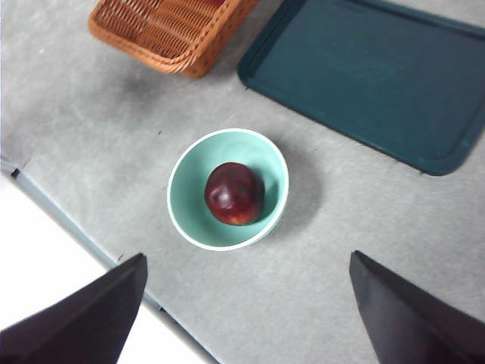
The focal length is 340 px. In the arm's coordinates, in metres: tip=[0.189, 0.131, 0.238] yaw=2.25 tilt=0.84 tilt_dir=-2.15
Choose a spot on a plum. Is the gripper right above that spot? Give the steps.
Plum: at (235, 189)
Where the gripper would land: (326, 306)
Error right in the image ≈ -0.067 m
Error up in the image ≈ 0.099 m
Image right, in the arm's axes = (cos(yaw), sin(yaw)) = (cos(2.25), sin(2.25)) = (-0.628, 0.778)
Image up, in the arm's axes = (-sin(yaw), cos(yaw)) = (-0.778, -0.628)
Move = error right × image right + error up × image up = -0.067 × (-0.628, 0.778) + 0.099 × (-0.778, -0.628) = (-0.035, -0.114) m
New position = tip + move = (0.189, 0.131) + (-0.035, -0.114) = (0.154, 0.017) m
Distance to move = √((-0.035)² + (-0.114)²) = 0.119 m
Lined up (within 0.02 m)? 0.119 ≥ 0.02, so no
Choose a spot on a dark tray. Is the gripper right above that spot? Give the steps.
Dark tray: at (388, 73)
Where the gripper would land: (326, 306)
Error right in the image ≈ 0.087 m
Error up in the image ≈ 0.228 m
Image right, in the arm's axes = (cos(yaw), sin(yaw)) = (cos(2.25), sin(2.25)) = (-0.628, 0.778)
Image up, in the arm's axes = (-sin(yaw), cos(yaw)) = (-0.778, -0.628)
Move = error right × image right + error up × image up = 0.087 × (-0.628, 0.778) + 0.228 × (-0.778, -0.628) = (-0.232, -0.075) m
New position = tip + move = (0.189, 0.131) + (-0.232, -0.075) = (-0.043, 0.056) m
Distance to move = √((-0.232)² + (-0.075)²) = 0.244 m
Lined up (within 0.02 m)? 0.244 ≥ 0.02, so no
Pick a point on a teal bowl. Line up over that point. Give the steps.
Teal bowl: at (241, 145)
Where the gripper would land: (326, 306)
Error right in the image ≈ -0.067 m
Error up in the image ≈ 0.153 m
Image right, in the arm's axes = (cos(yaw), sin(yaw)) = (cos(2.25), sin(2.25)) = (-0.628, 0.778)
Image up, in the arm's axes = (-sin(yaw), cos(yaw)) = (-0.778, -0.628)
Move = error right × image right + error up × image up = -0.067 × (-0.628, 0.778) + 0.153 × (-0.778, -0.628) = (-0.077, -0.148) m
New position = tip + move = (0.189, 0.131) + (-0.077, -0.148) = (0.112, -0.017) m
Distance to move = √((-0.077)² + (-0.148)²) = 0.167 m
Lined up to begin with (within 0.02 m)? 0.167 ≥ 0.02, so no
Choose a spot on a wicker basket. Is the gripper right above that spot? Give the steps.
Wicker basket: at (176, 36)
Where the gripper would land: (326, 306)
Error right in the image ≈ -0.168 m
Error up in the image ≈ 0.350 m
Image right, in the arm's axes = (cos(yaw), sin(yaw)) = (cos(2.25), sin(2.25)) = (-0.628, 0.778)
Image up, in the arm's axes = (-sin(yaw), cos(yaw)) = (-0.778, -0.628)
Move = error right × image right + error up × image up = -0.168 × (-0.628, 0.778) + 0.350 × (-0.778, -0.628) = (-0.167, -0.351) m
New position = tip + move = (0.189, 0.131) + (-0.167, -0.351) = (0.022, -0.220) m
Distance to move = √((-0.167)² + (-0.351)²) = 0.389 m
Lined up (within 0.02 m)? 0.389 ≥ 0.02, so no
